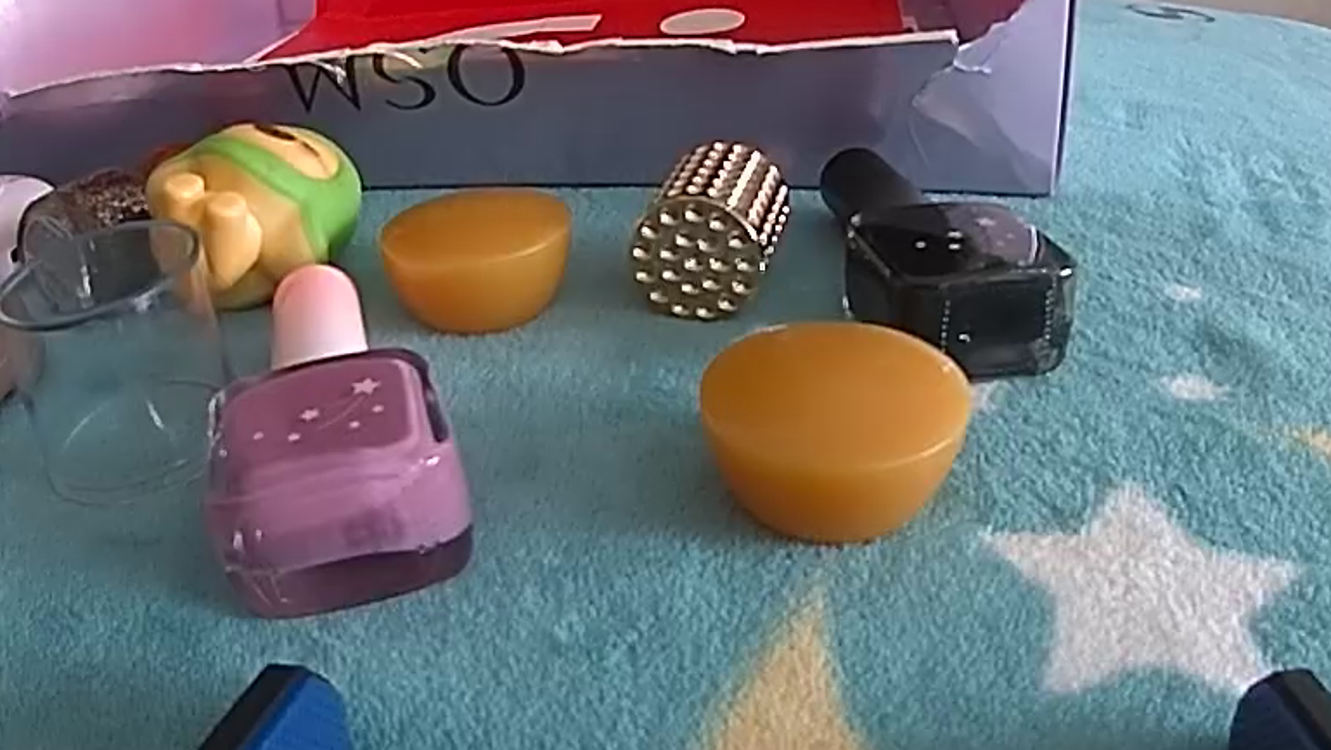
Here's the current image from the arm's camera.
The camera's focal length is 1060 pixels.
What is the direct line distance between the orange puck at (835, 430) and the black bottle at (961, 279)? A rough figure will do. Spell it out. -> Forty-four millimetres.
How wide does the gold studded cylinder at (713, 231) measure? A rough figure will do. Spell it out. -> Twenty-four millimetres.
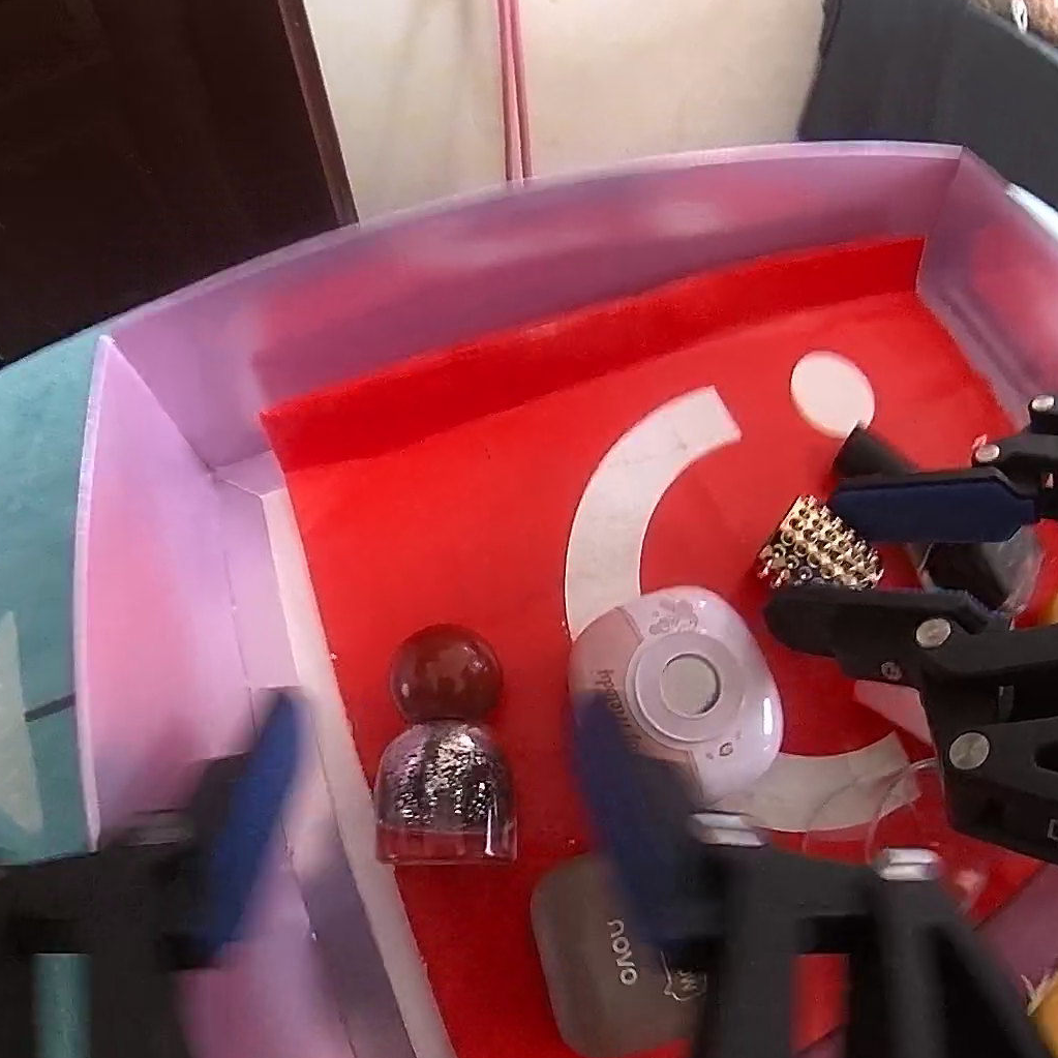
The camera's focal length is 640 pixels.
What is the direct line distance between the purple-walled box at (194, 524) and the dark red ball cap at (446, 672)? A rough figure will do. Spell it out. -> Eighty-one millimetres.
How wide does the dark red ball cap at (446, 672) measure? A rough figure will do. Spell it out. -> Twenty-five millimetres.
